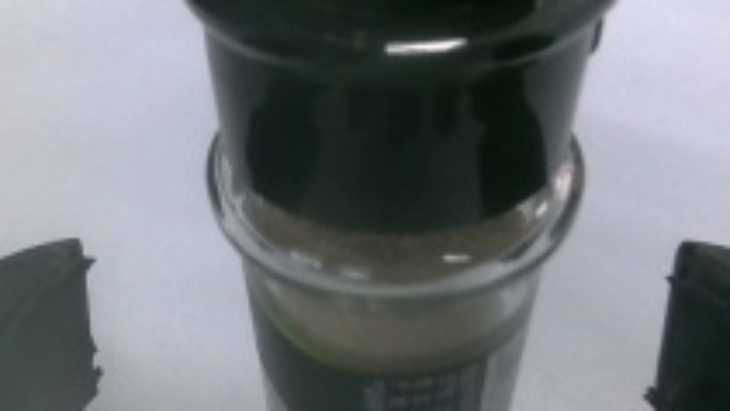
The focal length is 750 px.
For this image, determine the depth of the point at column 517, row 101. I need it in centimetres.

Depth: 6.5 cm.

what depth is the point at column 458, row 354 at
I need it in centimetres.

About 8.4 cm.

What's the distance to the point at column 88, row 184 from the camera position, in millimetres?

The camera is 202 mm from the point at column 88, row 184.

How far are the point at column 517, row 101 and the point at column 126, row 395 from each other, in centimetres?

It comes to 11.7 cm.

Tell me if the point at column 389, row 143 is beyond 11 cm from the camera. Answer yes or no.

no

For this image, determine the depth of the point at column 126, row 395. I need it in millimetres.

Estimated at 151 mm.

